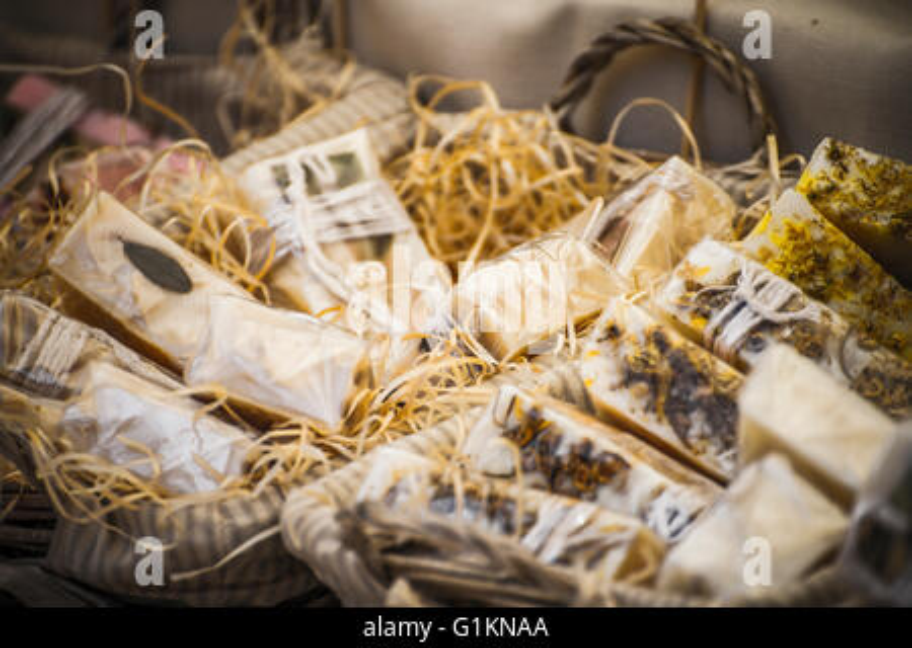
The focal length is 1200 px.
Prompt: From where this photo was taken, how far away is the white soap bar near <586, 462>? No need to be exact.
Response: 35 cm

